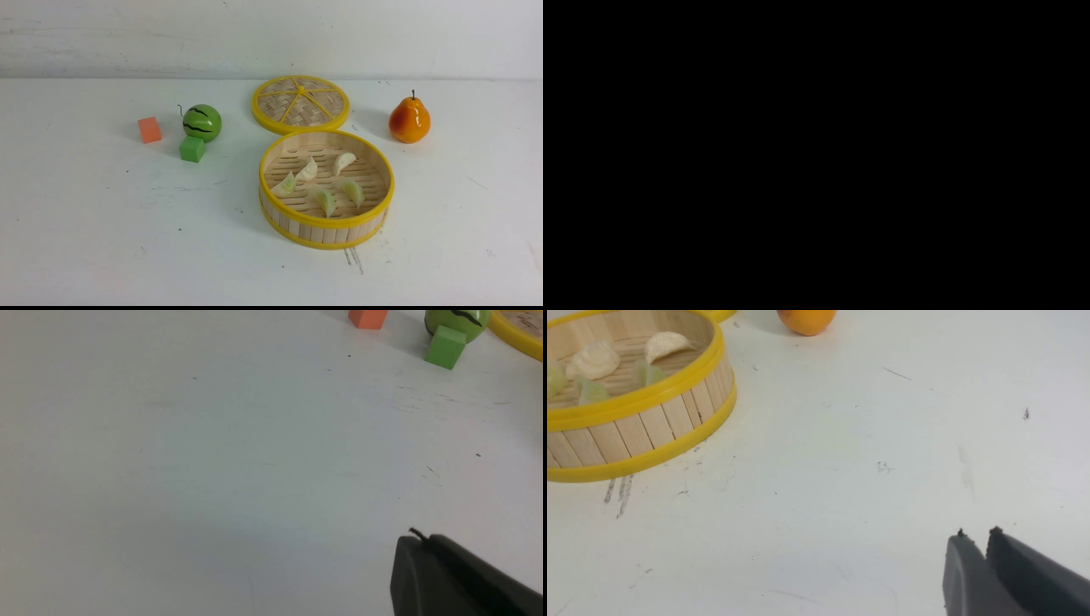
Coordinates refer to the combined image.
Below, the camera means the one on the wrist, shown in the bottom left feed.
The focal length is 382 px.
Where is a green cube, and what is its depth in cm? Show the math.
Position in the image: (445, 347)
Edges: (430, 341), (461, 353)
Apparent size = √((461 - 430)² + (353 - 341)²) = 33 px
Actual size ≈ 3.9 cm
Distance = focal length · actual size / apparent size = 382 · 3.9 / 33 = 45.1 cm
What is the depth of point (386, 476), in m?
0.306
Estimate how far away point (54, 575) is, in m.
0.198
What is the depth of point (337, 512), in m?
0.268
